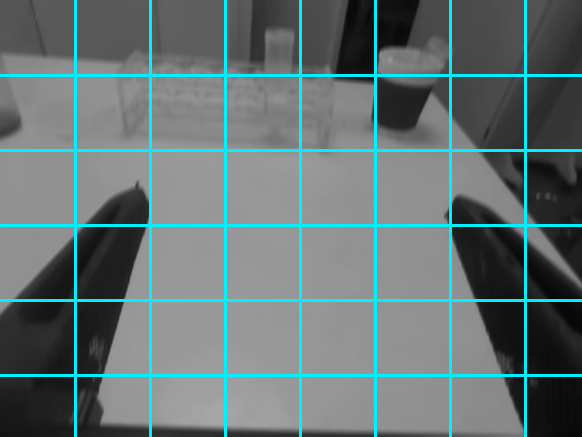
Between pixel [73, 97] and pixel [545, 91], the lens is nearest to pixel [73, 97].
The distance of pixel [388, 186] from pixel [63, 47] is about 1.344m.
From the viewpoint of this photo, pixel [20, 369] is 0.060m away.
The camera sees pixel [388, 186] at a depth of 0.420m.
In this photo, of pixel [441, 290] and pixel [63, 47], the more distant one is pixel [63, 47].
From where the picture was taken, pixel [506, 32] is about 1.385m away.
